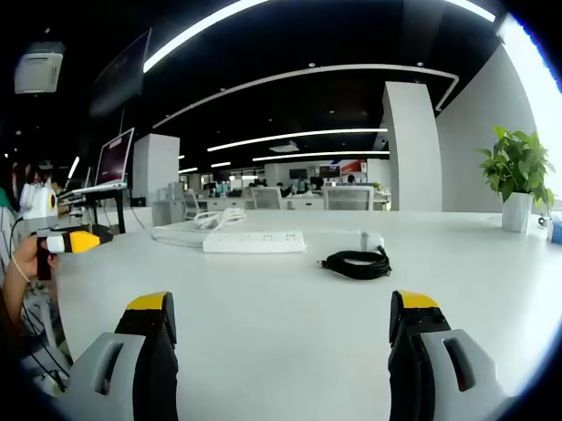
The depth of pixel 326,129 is 452 centimetres.
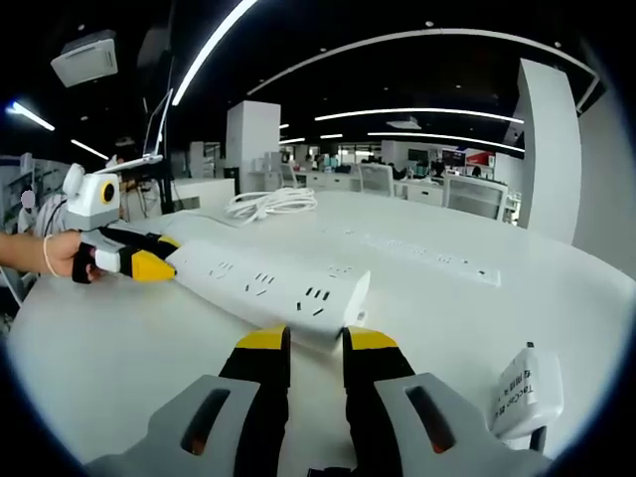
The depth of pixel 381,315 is 17 centimetres.
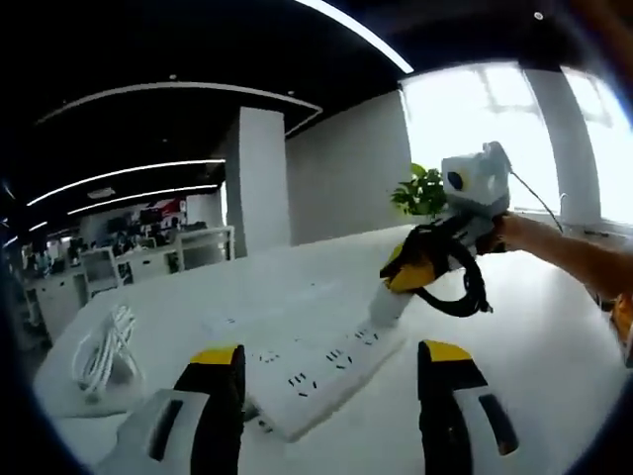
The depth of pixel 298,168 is 351 centimetres.
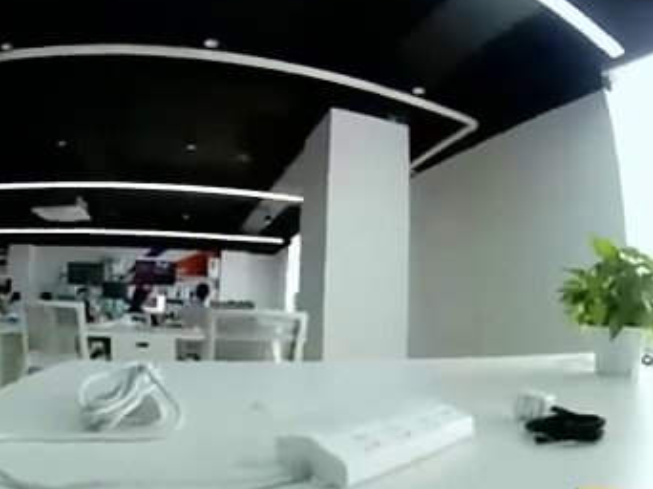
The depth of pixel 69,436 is 32 centimetres.
